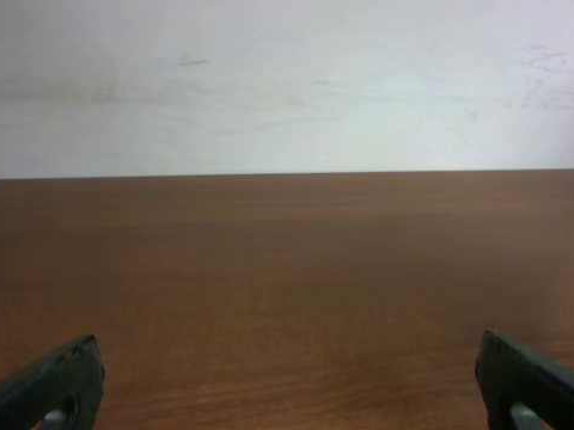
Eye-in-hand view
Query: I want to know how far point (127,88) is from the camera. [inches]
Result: 22.8
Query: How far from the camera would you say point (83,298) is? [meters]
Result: 0.379
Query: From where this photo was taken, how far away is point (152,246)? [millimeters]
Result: 463
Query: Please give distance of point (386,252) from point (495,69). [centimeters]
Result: 40.1
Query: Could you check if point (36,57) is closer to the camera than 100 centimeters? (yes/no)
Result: Yes.
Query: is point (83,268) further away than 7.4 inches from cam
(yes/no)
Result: Yes.
